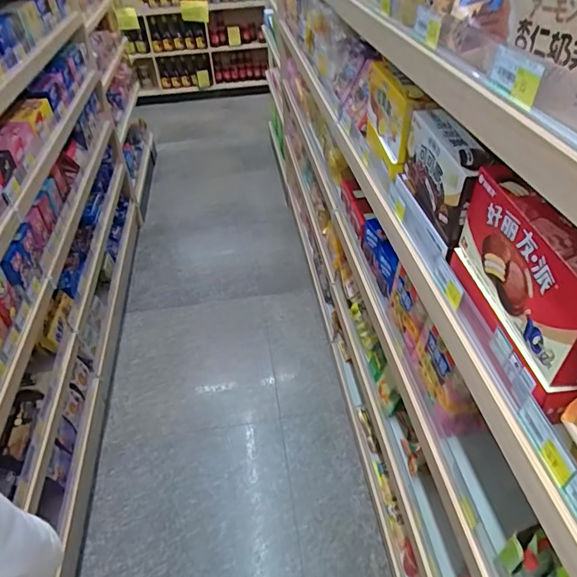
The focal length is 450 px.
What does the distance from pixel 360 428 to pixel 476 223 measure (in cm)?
93.3

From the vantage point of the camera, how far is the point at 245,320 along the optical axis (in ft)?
6.15

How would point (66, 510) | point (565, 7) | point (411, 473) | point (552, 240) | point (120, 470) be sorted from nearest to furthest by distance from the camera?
point (565, 7), point (552, 240), point (411, 473), point (66, 510), point (120, 470)

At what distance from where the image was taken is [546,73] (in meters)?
0.38

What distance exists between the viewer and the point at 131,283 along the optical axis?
211.6cm

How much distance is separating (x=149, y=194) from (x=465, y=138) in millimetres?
2160

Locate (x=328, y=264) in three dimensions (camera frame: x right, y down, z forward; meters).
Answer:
(0.135, -0.081, 1.541)

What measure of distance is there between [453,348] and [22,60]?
1.29 metres

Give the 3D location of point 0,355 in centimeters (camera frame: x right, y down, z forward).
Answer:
(-63.8, 14.9, 100.6)

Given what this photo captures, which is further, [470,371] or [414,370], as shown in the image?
[414,370]

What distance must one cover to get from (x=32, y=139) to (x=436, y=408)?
125.0cm

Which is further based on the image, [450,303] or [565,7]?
[450,303]

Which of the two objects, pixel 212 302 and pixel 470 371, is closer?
pixel 470 371

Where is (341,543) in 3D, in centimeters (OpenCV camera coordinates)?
(14.6, 70.8, 126.2)

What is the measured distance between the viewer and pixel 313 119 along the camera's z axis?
1675 millimetres

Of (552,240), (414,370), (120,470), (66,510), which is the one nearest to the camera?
(552,240)

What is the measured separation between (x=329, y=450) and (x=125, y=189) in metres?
1.52

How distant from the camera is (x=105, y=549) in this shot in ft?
4.16

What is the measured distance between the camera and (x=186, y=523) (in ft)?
4.37

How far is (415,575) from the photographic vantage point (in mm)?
1041

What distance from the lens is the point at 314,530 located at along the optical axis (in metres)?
1.30

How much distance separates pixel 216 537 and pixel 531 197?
124.4 cm

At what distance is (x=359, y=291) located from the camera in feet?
4.14
